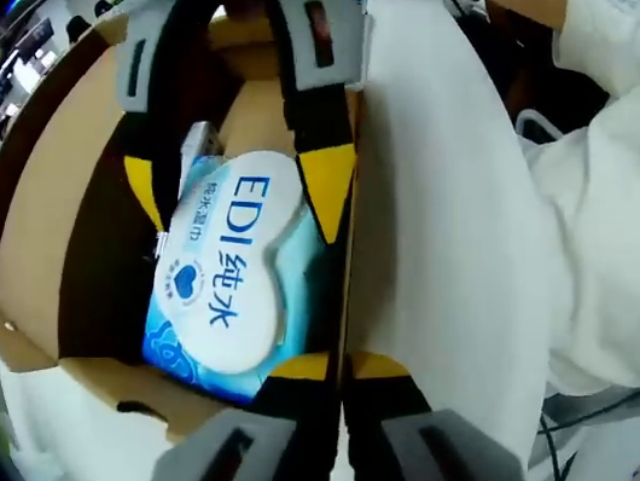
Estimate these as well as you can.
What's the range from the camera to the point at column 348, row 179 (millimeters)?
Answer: That's 99 mm.
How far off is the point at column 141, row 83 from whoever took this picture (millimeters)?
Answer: 77 mm, roughly.
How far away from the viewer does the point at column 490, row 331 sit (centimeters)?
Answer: Close to 14.9 cm.
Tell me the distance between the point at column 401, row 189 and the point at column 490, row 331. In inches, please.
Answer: About 5.1 in, straight-line.
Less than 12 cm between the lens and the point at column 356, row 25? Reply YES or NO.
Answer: YES
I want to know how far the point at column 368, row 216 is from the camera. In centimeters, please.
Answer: Roughly 18.4 cm.
